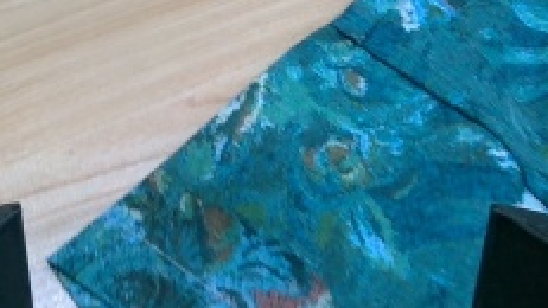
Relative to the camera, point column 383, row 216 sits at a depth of 14.5 centimeters.
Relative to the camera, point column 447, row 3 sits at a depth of 19.1 centimeters.
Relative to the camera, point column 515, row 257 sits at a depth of 8.8 centimeters.
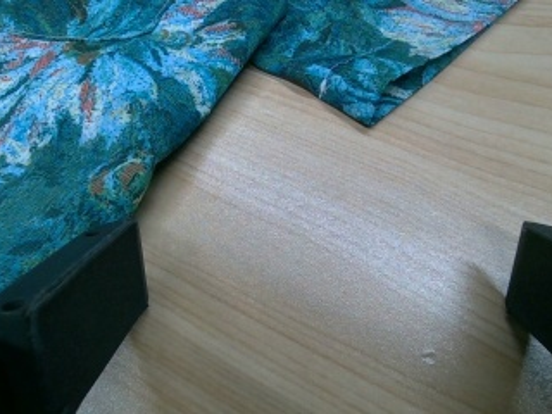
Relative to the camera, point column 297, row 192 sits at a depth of 11.0 centimeters.
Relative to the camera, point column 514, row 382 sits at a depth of 8.4 centimeters.
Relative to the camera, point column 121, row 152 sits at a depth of 10.1 centimeters.
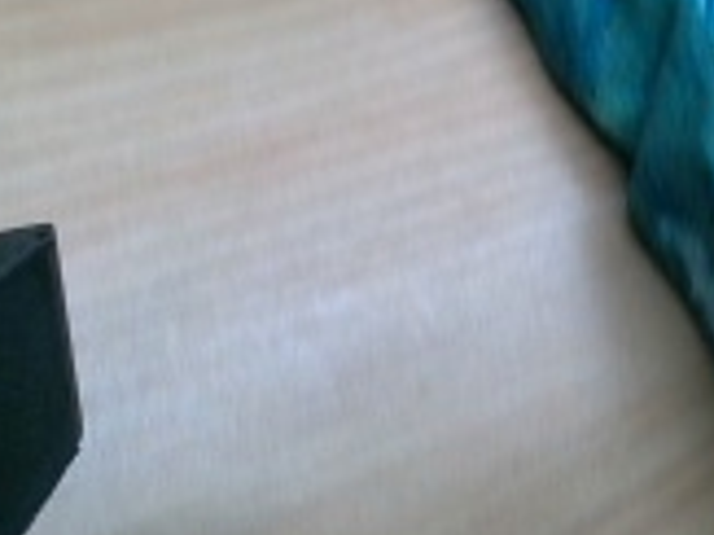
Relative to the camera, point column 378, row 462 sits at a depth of 12.2 centimeters.
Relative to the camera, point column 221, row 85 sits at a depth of 15.0 centimeters.
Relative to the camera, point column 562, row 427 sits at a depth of 12.7 centimeters.
